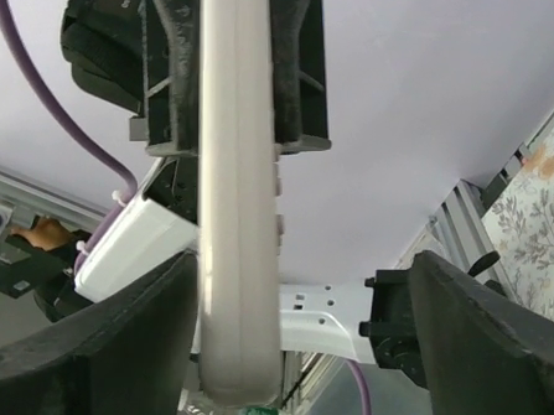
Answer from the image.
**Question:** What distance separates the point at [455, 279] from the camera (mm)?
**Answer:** about 113 mm

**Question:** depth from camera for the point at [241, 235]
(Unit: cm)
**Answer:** about 11.1 cm

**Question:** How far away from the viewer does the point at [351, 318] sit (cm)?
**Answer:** about 45.7 cm

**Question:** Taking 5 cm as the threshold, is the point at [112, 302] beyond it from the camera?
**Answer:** yes

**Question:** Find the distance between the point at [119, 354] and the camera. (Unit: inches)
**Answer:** about 3.6 in

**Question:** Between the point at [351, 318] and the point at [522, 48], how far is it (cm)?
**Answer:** about 42.0 cm

